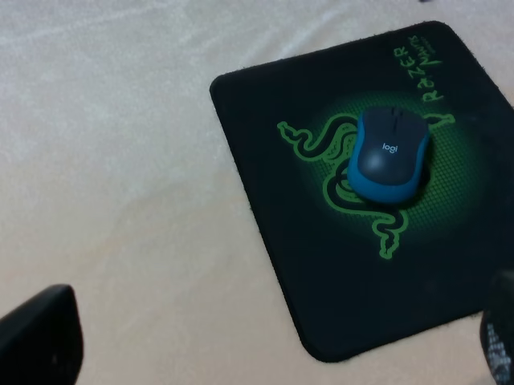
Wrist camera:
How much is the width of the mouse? 5.2 cm.
